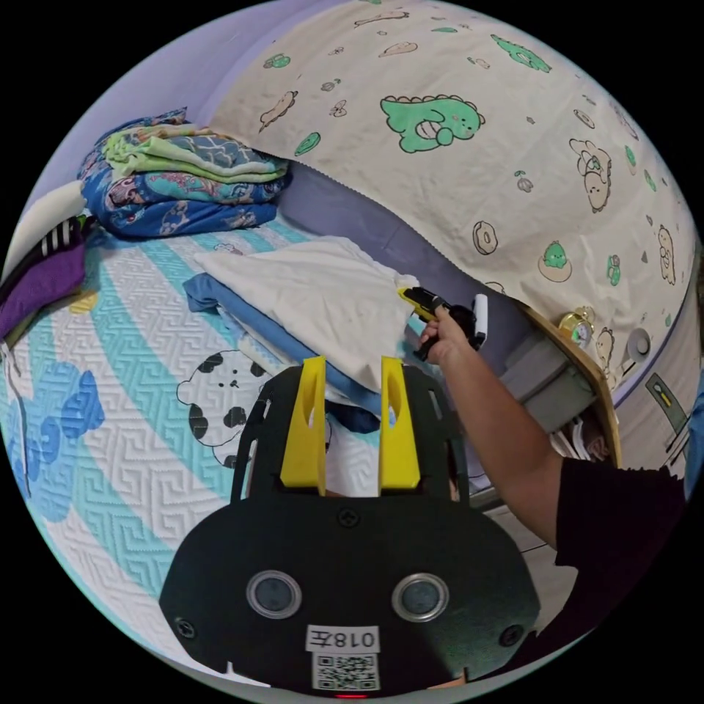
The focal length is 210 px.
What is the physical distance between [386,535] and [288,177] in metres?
0.733

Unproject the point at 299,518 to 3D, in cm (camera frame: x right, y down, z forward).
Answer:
(-1.5, 4.4, 4.5)

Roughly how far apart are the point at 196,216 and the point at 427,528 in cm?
55.6

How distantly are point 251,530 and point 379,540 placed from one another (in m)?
0.035

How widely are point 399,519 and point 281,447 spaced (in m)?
0.048

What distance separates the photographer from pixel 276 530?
42mm

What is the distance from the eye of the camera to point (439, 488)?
5.8cm

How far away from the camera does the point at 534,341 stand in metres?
0.403

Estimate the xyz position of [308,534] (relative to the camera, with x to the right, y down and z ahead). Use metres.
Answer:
(-0.012, 0.046, 0.042)

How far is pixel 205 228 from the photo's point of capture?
329 millimetres

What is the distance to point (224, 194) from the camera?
0.310 meters

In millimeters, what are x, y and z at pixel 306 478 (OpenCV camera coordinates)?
(-16, 40, 62)

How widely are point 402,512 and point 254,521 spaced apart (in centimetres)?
4.1

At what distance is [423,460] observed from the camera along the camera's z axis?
0.067m

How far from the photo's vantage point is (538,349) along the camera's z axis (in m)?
0.386

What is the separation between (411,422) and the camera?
0.267 feet

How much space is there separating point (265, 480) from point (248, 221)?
58.9 centimetres

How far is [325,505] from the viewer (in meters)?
0.049
